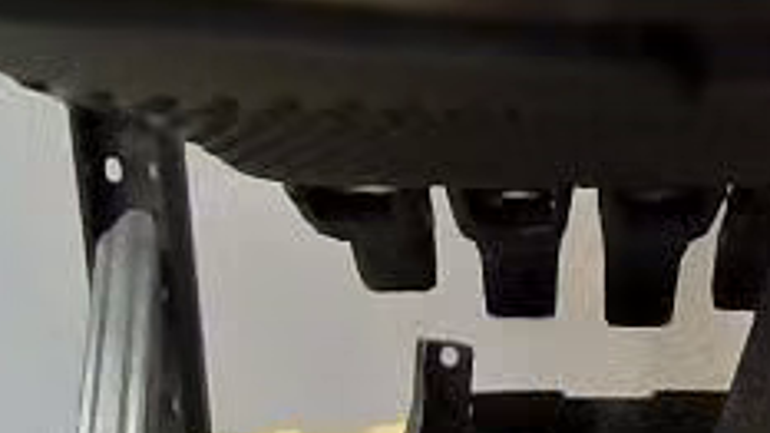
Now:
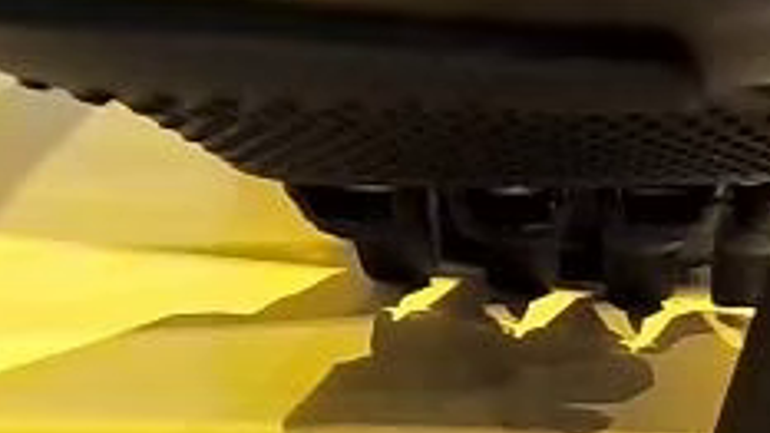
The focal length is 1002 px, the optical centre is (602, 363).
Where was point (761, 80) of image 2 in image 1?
on the gripper
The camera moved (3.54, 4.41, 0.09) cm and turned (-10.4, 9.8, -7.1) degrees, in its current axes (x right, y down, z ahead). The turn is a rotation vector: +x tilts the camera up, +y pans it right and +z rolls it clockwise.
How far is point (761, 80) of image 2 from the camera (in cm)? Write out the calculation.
In image 1: it moves with the camera, so can't triangulate
Estimated depth ≈ 6.5 cm
